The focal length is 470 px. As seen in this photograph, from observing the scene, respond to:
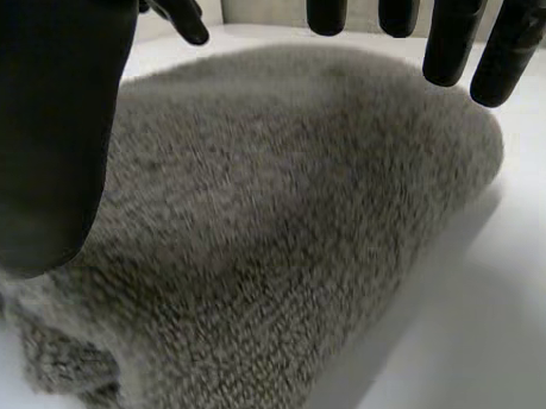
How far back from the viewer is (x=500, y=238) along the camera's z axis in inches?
9.96

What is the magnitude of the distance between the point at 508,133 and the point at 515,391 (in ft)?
0.85

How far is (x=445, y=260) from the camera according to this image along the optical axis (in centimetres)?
24.1

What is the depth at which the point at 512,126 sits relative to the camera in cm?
38.4

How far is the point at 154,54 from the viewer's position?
2.303 ft

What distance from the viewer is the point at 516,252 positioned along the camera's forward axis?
0.788ft

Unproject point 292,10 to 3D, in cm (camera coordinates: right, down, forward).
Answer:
(3.4, -34.5, 83.0)

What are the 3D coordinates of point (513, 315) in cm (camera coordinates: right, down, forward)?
(10.8, 5.0, 20.3)

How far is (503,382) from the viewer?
176 millimetres

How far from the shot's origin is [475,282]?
22.5 cm

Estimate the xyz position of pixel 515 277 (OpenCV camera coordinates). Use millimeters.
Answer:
(121, 36, 224)

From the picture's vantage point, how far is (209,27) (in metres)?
0.91

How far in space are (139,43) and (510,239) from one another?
712 mm

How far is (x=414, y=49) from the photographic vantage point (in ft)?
2.07

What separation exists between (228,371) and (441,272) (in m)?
0.13

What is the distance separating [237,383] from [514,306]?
5.46 inches
